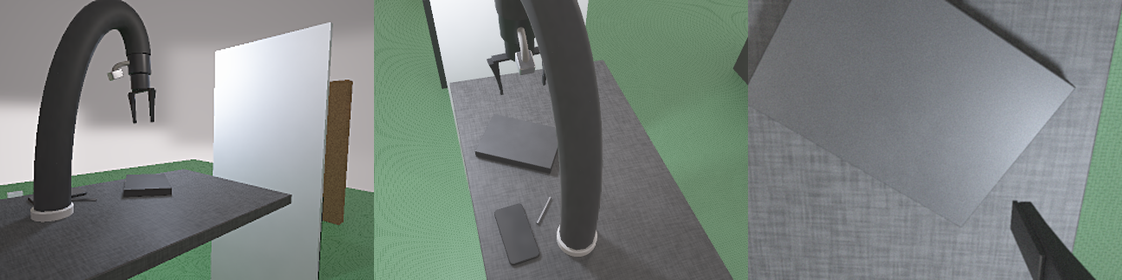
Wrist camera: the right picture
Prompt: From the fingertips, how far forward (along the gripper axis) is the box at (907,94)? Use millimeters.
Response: 192 mm

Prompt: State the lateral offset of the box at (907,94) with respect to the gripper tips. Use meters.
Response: Right: 0.017 m

